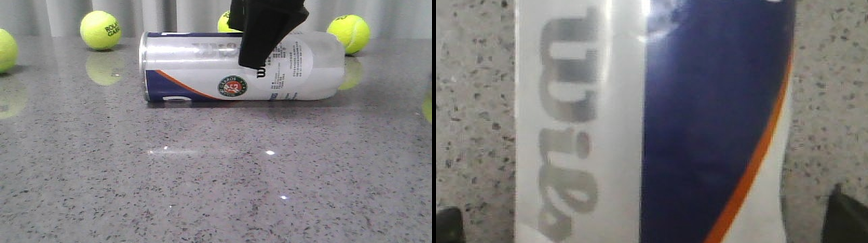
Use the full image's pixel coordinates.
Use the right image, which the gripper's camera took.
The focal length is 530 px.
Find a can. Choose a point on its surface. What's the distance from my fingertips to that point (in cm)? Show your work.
Where the fingertips would meet: at (649, 241), depth: about 11.7 cm
Can: at (650, 119), depth: about 10.5 cm
Forward = object depth - fingertip depth = 10.5 - 11.7 = -1.2 cm
Right of the fingertips: about 0.0 cm
Down from the fingertips: about -2.7 cm
Straight-line distance = sqrt(forward^2 + right^2 + down^2) = sqrt((-1.2)^2 + 0.0^2 + (-2.7)^2) = 3.0 cm
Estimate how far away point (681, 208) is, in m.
0.11
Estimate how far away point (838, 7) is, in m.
0.20
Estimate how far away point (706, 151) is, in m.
0.11
